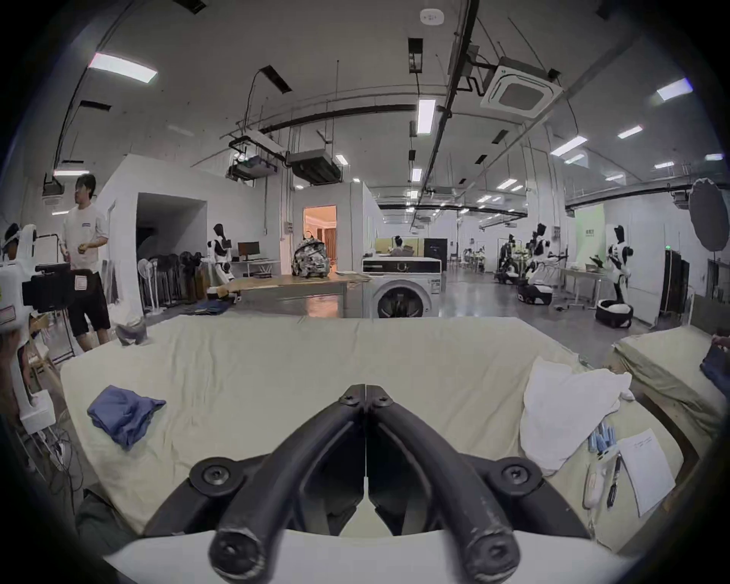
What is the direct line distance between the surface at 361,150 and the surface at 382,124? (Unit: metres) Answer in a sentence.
As the crow flies, the surface at 361,150 to the surface at 382,124 is 1.53 m.
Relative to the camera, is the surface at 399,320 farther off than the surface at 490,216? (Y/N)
N
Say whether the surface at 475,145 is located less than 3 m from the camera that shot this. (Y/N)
N
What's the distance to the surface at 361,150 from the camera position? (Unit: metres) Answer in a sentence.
The z-distance from the camera to the surface at 361,150 is 7.07 m.
